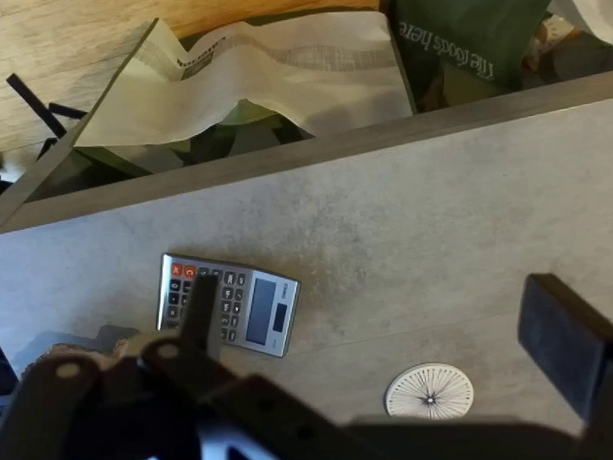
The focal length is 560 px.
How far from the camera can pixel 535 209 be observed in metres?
0.586

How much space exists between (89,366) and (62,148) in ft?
2.668

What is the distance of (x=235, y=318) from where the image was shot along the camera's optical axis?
23.78 inches

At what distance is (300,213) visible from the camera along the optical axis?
565mm

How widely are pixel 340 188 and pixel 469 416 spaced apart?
0.361 m

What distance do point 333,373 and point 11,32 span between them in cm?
103.7

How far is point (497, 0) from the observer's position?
0.881 metres

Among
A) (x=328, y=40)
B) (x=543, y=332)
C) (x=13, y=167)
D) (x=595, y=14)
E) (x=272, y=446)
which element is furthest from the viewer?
(x=13, y=167)

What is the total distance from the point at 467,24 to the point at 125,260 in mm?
701

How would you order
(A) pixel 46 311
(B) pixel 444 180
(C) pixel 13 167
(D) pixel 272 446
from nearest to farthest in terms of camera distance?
(D) pixel 272 446 → (B) pixel 444 180 → (A) pixel 46 311 → (C) pixel 13 167

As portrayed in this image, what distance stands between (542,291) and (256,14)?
115.7cm

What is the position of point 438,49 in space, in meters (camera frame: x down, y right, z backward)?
(-0.327, 0.237, -1.036)

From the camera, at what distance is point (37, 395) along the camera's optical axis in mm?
98

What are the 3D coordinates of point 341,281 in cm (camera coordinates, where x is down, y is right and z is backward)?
(5.6, 3.7, -60.6)

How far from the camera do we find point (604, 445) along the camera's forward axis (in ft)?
0.275

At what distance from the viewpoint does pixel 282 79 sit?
35.74 inches

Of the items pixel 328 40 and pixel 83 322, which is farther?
pixel 328 40

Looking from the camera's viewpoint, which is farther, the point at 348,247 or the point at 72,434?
the point at 348,247

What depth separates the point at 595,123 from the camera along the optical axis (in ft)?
1.800

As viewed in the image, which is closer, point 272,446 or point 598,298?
point 272,446

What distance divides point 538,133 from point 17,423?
0.544 metres

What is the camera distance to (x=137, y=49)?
1.017 m

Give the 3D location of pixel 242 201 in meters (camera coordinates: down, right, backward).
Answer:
(-0.029, -0.064, -0.554)
